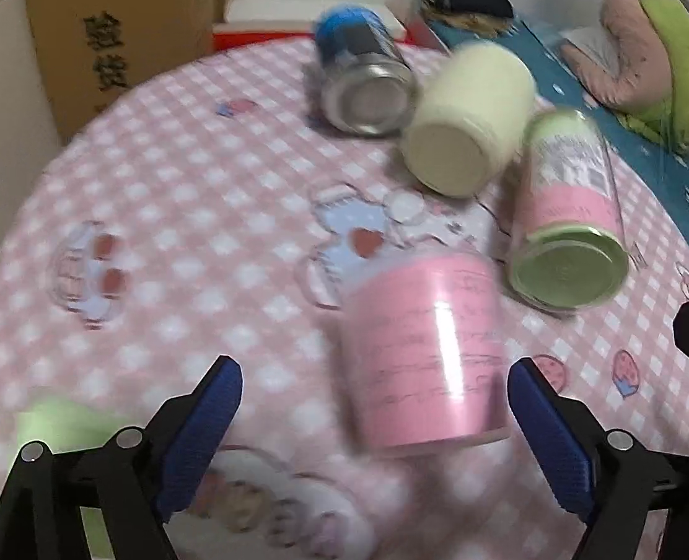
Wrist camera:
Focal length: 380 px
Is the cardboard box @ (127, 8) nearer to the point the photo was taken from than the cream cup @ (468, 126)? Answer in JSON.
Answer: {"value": false}
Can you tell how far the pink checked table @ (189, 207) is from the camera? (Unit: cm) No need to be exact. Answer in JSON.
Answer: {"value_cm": 21}
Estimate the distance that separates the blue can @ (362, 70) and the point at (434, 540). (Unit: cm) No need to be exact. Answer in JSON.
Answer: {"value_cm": 25}
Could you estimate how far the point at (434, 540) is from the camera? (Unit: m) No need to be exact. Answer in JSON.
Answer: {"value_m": 0.13}
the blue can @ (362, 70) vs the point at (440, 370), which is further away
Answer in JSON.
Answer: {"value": "blue can @ (362, 70)"}
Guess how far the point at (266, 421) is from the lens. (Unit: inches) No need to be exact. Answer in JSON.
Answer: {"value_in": 6}
